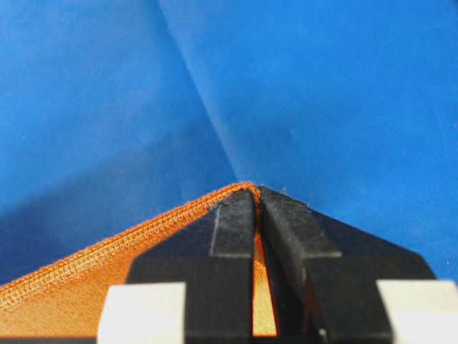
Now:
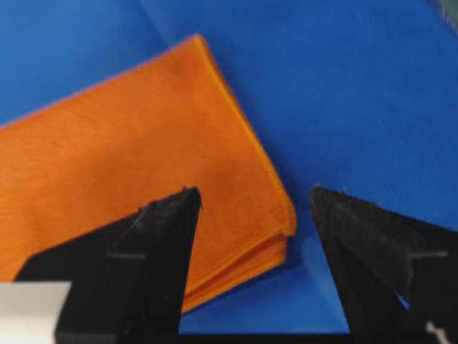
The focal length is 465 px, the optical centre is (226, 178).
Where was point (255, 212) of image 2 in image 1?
out of view
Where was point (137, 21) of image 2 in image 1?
[158, 86]
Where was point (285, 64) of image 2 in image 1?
[324, 164]
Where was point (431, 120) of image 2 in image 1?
out of view
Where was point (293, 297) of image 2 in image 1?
out of view
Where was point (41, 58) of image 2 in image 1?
[45, 120]
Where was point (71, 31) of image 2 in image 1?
[80, 89]
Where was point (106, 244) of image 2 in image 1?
on the gripper
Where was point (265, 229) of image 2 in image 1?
out of view
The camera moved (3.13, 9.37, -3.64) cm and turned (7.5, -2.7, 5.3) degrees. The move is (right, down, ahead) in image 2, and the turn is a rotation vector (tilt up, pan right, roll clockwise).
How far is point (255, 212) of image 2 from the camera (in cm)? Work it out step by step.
In image 1: out of view, so can't triangulate
Depth by eye ≈ 25.5 cm
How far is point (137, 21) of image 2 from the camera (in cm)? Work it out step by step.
In image 1: (158, 86)
Lens distortion: small
Without the rotation = (158, 86) rotated by (-7.5, 2.7, -5.3) degrees = (176, 154)
Parallax in y = 154 - 21 = 133 px
Pixels from centre = 154 - 178 = -24 px
Depth = (focal length · move down - pixels from centre · move ahead) / parallax = (465 · 9.37 - (-24) · (-3.64)) / 133 = (4357.05 - 87.36) / 133 = 4269.69 / 133 = 32.1 cm
